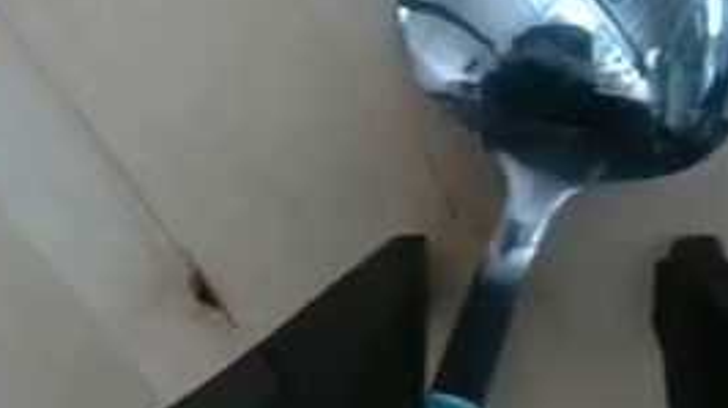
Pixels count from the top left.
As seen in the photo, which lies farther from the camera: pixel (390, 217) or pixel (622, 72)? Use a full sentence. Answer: Comparing how far pixel (390, 217) and pixel (622, 72) are from the camera, the farther is pixel (390, 217).
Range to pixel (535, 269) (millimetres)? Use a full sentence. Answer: The distance from the camera to pixel (535, 269) is 106 mm.
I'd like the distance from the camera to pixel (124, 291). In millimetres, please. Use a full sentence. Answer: The camera depth at pixel (124, 291) is 112 mm.
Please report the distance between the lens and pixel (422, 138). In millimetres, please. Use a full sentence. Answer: Relative to the camera, pixel (422, 138) sits at a depth of 105 mm.
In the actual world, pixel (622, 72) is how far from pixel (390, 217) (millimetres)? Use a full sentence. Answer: The distance of pixel (622, 72) from pixel (390, 217) is about 38 mm.
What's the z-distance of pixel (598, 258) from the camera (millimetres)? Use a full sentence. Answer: The distance from the camera to pixel (598, 258) is 104 mm.
